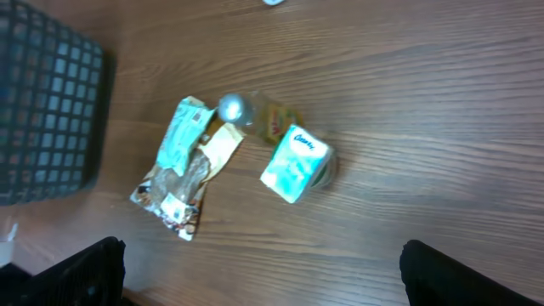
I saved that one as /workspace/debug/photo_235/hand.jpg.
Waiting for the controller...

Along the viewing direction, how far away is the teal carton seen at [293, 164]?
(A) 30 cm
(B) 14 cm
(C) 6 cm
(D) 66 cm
(A)
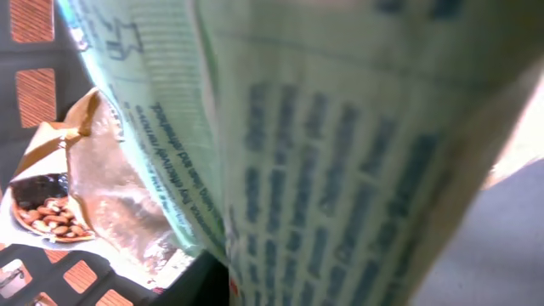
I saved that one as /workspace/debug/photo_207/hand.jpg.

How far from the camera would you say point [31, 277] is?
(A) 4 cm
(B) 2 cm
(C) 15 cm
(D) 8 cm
(C)
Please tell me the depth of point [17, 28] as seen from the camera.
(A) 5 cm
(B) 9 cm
(B)
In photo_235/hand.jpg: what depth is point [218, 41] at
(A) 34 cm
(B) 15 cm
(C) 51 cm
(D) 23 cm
(C)
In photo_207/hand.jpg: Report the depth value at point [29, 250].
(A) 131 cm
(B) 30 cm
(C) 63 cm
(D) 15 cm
(D)
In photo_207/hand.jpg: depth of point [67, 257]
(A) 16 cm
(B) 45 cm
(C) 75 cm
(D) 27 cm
(A)
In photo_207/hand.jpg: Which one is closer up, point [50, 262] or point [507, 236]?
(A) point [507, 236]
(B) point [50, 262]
(A)
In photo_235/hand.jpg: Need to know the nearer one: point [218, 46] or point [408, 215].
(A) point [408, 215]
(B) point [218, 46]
(A)
